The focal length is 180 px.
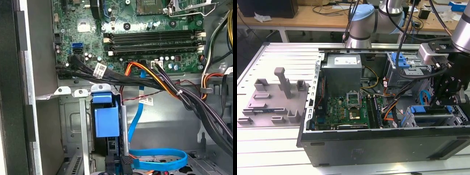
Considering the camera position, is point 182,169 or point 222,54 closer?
point 182,169

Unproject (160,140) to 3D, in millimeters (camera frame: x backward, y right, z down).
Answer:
(-324, 80, 96)

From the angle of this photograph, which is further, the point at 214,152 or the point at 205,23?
the point at 205,23

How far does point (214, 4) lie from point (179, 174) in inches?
10.22

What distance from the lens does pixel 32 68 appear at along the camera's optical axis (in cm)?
14.5

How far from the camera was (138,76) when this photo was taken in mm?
281

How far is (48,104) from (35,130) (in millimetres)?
104

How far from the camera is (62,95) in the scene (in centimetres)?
16.0

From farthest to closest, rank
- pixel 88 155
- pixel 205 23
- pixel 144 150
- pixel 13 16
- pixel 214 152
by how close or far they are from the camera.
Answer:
pixel 205 23
pixel 214 152
pixel 144 150
pixel 88 155
pixel 13 16

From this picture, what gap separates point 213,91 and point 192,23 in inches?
4.55

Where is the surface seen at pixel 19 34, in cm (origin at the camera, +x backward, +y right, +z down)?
(-14.0, -7.9, -4.3)

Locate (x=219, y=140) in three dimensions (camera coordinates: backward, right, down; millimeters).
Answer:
(-199, 114, 59)

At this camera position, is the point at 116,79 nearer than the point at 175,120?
Yes

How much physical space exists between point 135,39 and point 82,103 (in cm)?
17.3

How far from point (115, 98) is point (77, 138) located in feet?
0.579

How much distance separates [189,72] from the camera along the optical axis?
0.311 m

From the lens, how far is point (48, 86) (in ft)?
0.787

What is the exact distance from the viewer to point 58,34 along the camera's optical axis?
286 millimetres

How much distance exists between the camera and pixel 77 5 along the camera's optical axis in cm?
29.1

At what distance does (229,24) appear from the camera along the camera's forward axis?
284mm

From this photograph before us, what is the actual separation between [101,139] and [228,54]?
270 mm

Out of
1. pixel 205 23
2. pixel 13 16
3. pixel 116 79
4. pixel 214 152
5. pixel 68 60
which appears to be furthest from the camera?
pixel 205 23

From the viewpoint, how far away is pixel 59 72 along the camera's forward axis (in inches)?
10.31
